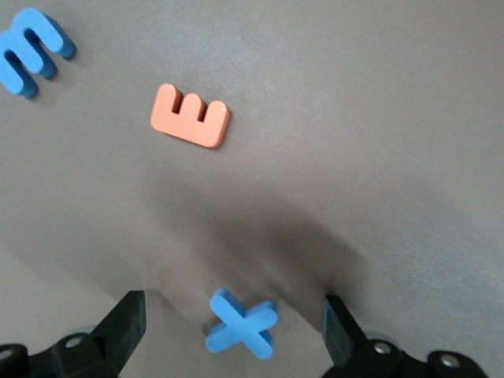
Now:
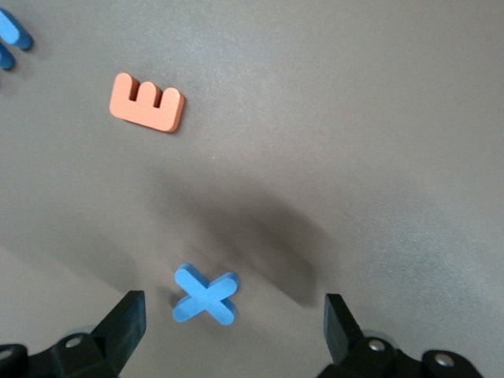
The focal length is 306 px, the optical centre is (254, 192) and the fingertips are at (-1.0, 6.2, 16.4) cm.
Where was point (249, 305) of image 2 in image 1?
[289, 338]
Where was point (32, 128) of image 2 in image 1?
[69, 139]
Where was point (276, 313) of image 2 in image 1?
[317, 348]
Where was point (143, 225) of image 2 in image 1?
[178, 245]
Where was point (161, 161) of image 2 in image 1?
[201, 179]
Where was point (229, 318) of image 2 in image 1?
[267, 352]
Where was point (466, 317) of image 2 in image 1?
out of view
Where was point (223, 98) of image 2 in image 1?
[271, 113]
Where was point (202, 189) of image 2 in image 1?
[243, 209]
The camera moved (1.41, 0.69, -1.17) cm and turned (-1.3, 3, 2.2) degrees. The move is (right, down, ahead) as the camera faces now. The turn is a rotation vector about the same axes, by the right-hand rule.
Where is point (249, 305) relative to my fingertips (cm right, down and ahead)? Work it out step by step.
Match in image 1: (289, 338)
Lens distortion: small
Corrected for the turn = (289, 338) rotated by (1.3, -3, -2.2) degrees = (278, 328)
Parallax in x = 278 - 249 = 29 px
Pixels from centre = 278 - 254 = 24 px
Depth = (focal length * move right - pixels from centre * move ahead) / parallax = (306 * 1.41 - 24 * (-1.17)) / 29 = (431.46 - (-28.08)) / 29 = 459.54 / 29 = 15.8 cm
Right of the camera = (x - centre x) * depth / focal length = (249 - 254) * 15.8 / 306 = -0.3 cm
Down from the camera = (y - centre y) * depth / focal length = (305 - 192) * 15.8 / 306 = 5.8 cm
Offset = (right, down, depth) - fingertips = (-0.3, 5.8, 15.8) - (-1.0, 6.2, 16.4) = (0.7, -0.4, -0.6) cm
Would the fingertips close on that exact spot? yes
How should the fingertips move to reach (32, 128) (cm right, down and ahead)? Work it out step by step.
Match in image 1: (69, 139)
Lens distortion: small, but the shift is too small to rely on once the turn is undone
Depth: about 15.4 cm
Right of the camera = (x - centre x) * depth / focal length = (32 - 254) * 15.4 / 306 = -11.2 cm
Down from the camera = (y - centre y) * depth / focal length = (128 - 192) * 15.4 / 306 = -3.2 cm
Offset = (right, down, depth) - fingertips = (-11.2, -3.2, 15.4) - (-1.0, 6.2, 16.4) = (-10.2, -9.4, -1.0) cm
Would the fingertips close on that exact spot? no
